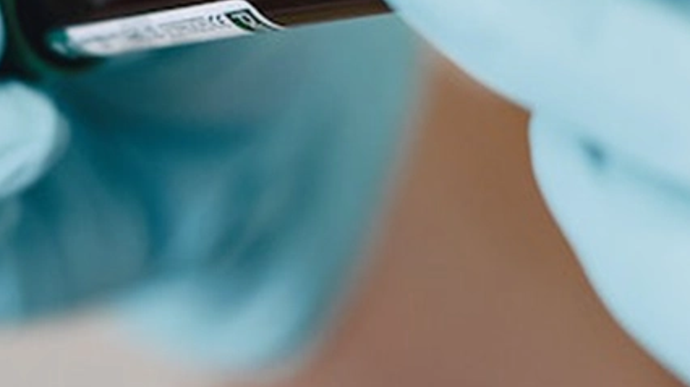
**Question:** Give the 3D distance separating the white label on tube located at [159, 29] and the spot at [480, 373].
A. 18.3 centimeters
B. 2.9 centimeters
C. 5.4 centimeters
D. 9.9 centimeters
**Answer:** A.

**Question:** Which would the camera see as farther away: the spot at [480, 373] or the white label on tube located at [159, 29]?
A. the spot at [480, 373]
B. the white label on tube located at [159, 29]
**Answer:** A.

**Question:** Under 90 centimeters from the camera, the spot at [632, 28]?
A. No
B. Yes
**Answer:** B.

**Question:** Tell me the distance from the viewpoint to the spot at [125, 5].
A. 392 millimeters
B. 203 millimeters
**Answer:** A.

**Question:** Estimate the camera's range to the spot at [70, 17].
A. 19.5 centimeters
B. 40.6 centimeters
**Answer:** B.

